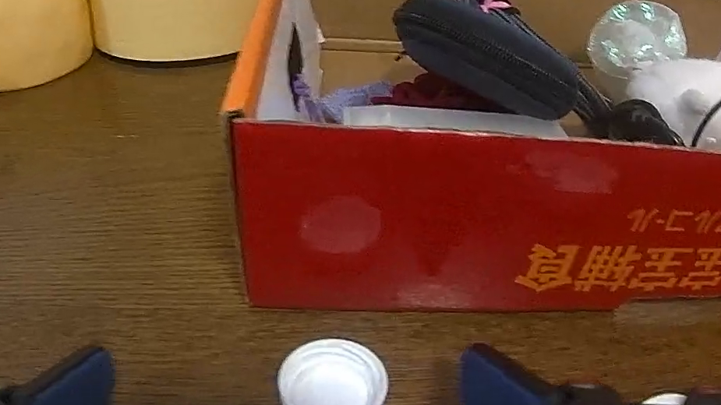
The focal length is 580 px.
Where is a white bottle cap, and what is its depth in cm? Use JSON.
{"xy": [333, 396], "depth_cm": 15.2}
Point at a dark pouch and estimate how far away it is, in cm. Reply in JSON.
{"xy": [486, 61], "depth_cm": 18.3}
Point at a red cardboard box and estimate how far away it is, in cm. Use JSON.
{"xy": [563, 232], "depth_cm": 15.9}
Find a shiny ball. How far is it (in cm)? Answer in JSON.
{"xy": [636, 36], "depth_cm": 27.8}
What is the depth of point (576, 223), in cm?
15.7
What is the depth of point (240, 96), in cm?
15.8
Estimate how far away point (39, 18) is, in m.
0.322
